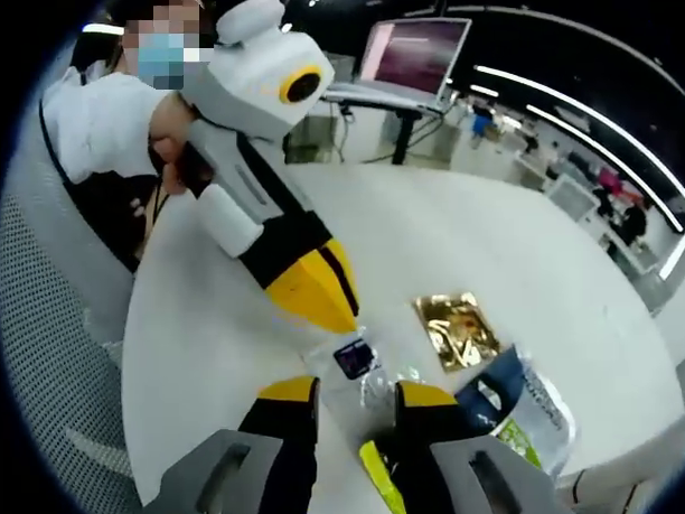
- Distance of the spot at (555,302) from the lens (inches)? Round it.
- The spot at (555,302) sits about 8 in away.
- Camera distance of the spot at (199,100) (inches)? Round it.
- The depth is 3 in.
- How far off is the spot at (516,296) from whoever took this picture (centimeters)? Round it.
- It's about 20 cm away.
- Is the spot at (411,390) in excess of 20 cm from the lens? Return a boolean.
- false
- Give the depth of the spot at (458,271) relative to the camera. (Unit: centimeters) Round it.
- It's roughly 21 cm from the lens.
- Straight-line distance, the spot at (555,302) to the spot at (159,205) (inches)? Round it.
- My estimate is 20 in.
